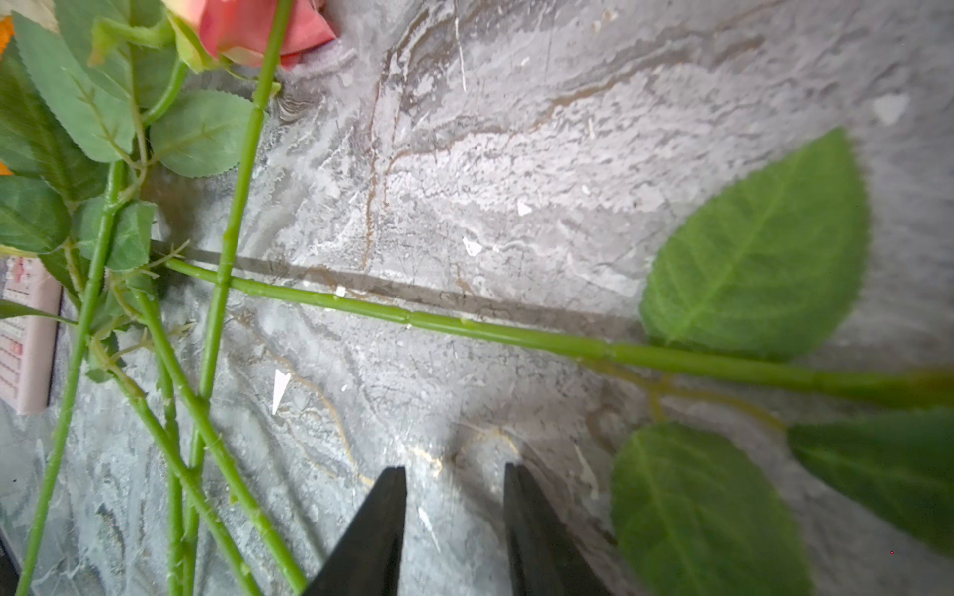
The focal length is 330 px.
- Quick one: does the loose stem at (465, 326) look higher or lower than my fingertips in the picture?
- higher
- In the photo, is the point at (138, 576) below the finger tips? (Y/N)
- Y
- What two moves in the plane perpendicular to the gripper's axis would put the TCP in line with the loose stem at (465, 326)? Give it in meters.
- right 0.001 meters and up 0.035 meters
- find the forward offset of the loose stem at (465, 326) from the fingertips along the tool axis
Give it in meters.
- 0.024 meters
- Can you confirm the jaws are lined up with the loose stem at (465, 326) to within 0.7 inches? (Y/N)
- N
